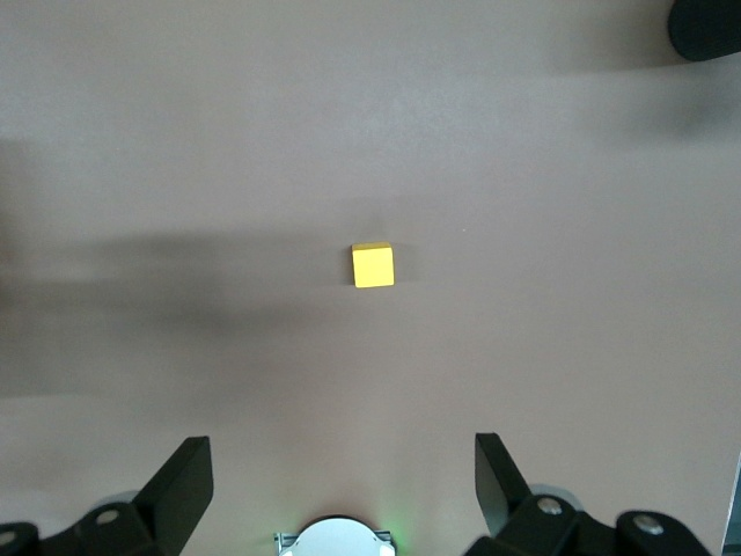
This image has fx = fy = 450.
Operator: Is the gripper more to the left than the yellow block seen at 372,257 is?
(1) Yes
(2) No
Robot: (1)
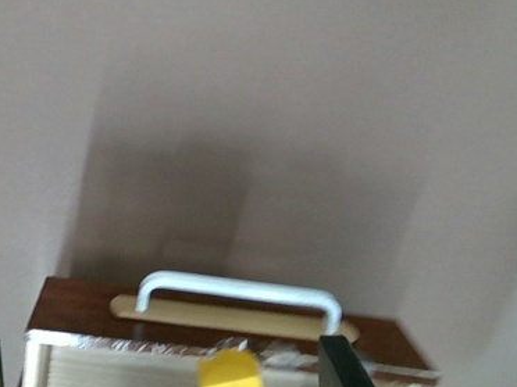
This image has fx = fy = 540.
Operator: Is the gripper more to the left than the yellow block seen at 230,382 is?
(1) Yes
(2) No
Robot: (1)
